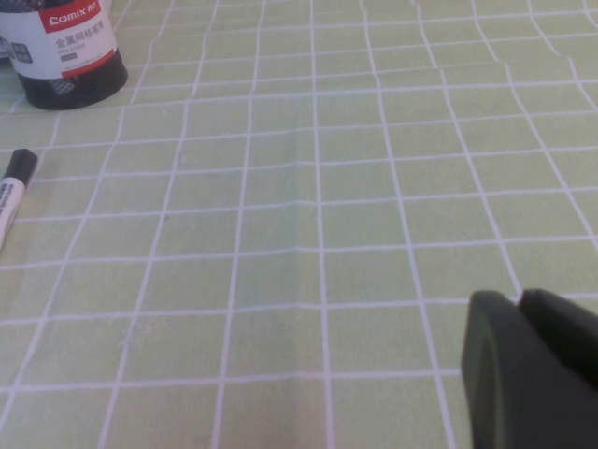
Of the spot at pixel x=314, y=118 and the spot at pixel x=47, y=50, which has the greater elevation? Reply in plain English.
The spot at pixel x=47, y=50 is higher.
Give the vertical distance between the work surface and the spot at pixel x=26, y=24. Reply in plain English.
It's 6.8 centimetres up.
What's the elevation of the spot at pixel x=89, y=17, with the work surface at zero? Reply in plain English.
Its height is 6.1 centimetres.
